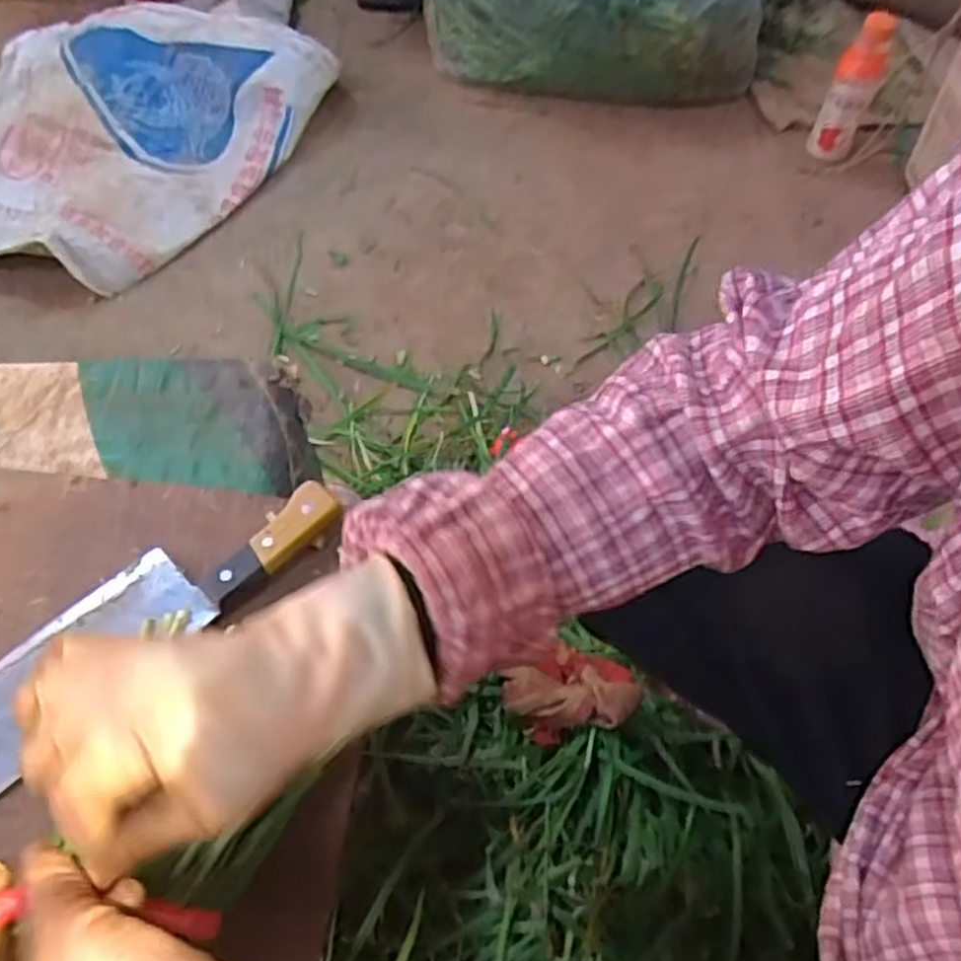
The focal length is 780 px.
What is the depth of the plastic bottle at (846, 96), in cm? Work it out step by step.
Endpoints: (891, 12), (816, 161)
Physical size ≈ 24.9 cm
Size in pixels = √((891 - 816)² + (161 - 12)²) = 167 px
Distance from the camera = focal length × physical size / size in pixels = 780 × 24.9 / 167 = 116.3 cm
